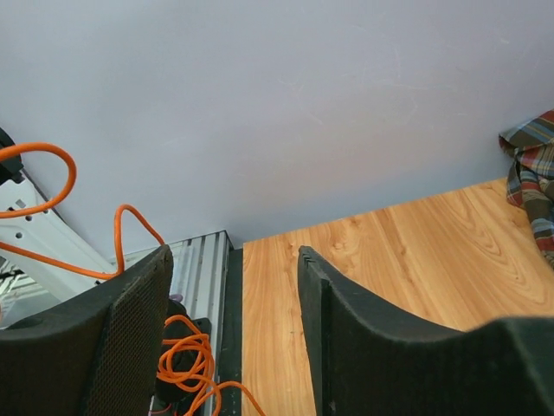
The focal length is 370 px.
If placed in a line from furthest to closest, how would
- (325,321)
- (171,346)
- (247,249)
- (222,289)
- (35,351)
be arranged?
(247,249) > (222,289) > (171,346) > (325,321) > (35,351)

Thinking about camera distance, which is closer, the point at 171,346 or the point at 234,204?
the point at 171,346

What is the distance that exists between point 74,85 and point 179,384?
18.32 inches

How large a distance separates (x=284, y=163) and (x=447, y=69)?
291mm

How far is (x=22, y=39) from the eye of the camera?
1.692 feet

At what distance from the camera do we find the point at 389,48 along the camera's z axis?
560 mm

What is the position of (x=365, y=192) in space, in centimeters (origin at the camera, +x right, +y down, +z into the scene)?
(16.4, -2.8, 70.7)

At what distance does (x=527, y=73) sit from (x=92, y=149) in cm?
71.4

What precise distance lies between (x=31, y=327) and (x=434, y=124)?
66.6 centimetres

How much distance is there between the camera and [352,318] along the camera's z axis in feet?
0.26

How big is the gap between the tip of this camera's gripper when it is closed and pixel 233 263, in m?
0.54

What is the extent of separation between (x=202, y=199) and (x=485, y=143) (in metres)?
0.51

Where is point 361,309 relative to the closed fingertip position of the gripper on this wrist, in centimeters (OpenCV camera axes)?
(3.5, 0.4, -6.5)

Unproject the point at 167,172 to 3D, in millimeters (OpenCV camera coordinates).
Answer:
(-197, -65, 658)

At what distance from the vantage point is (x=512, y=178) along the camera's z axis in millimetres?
612

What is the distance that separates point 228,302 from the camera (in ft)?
1.97

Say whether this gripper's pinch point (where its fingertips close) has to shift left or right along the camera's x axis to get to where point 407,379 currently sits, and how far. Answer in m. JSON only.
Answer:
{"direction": "right", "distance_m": 0.035}

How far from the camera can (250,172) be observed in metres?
0.67

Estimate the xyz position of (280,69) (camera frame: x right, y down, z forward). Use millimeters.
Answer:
(4, -210, 566)

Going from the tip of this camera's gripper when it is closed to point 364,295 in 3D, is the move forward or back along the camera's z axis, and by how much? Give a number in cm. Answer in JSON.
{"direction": "back", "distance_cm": 5.3}

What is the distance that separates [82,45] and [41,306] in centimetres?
50.1

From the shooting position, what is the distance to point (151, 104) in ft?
1.92

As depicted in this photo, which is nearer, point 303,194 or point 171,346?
point 171,346

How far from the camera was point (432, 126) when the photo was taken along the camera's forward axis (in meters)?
0.64

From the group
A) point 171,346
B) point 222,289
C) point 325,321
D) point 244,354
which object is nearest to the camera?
point 325,321

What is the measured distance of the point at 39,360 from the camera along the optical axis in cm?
5.2

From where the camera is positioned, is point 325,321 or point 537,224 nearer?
point 325,321
